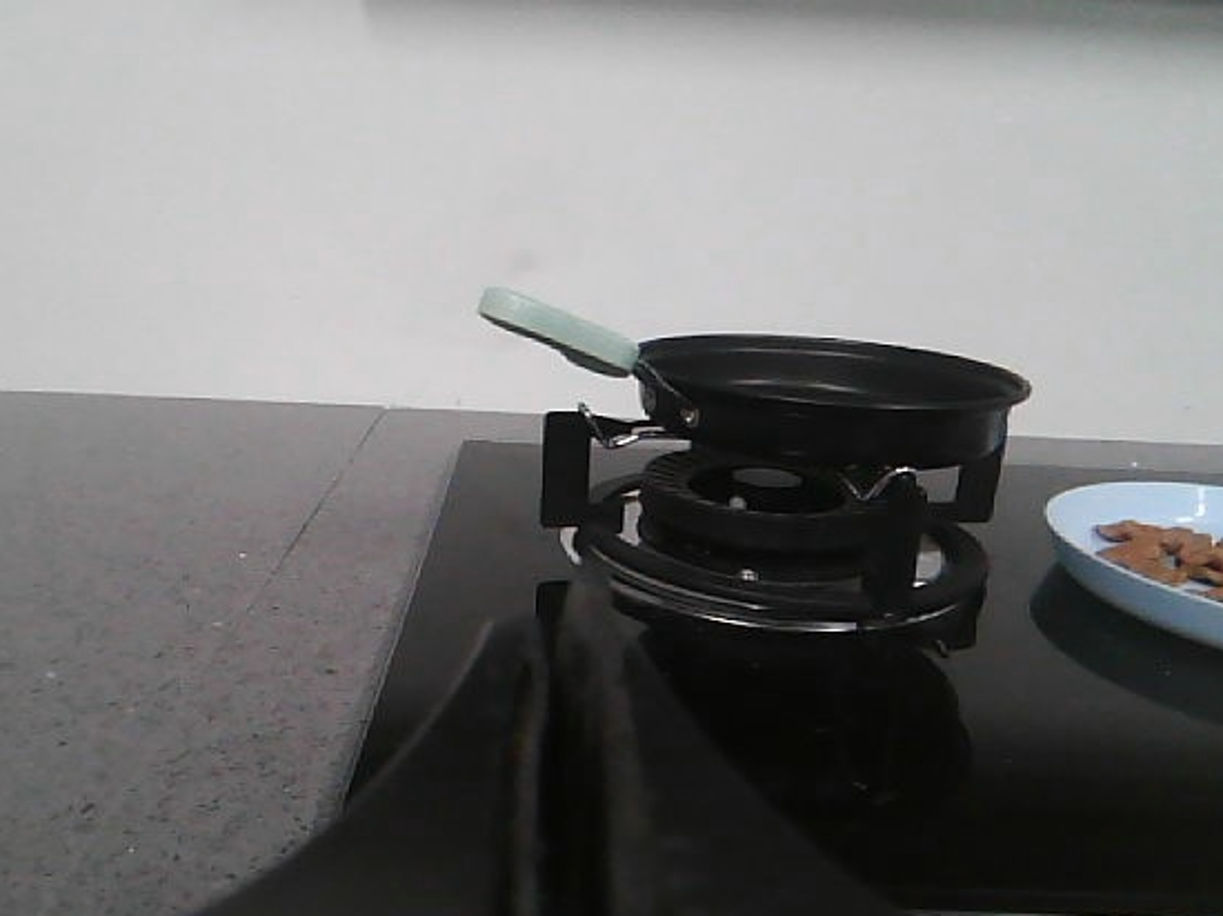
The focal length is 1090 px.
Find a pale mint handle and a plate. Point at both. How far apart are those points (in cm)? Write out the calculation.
Pale mint handle: pixel (590, 343), depth ≈ 40.1 cm
Plate: pixel (1201, 508), depth ≈ 54.4 cm
Difference across the image ≈ 31.2 cm
Depth difference = 54.4 - 40.1 = 14.3 cm
Total distance = sqrt(difference across the image^2 + depth difference^2) = sqrt(31.2^2 + 14.3^2) = 34.3 cm
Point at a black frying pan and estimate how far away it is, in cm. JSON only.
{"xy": [792, 376], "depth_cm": 53.7}
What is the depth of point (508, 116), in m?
0.693
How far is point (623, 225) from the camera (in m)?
0.713
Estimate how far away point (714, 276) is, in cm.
72.3
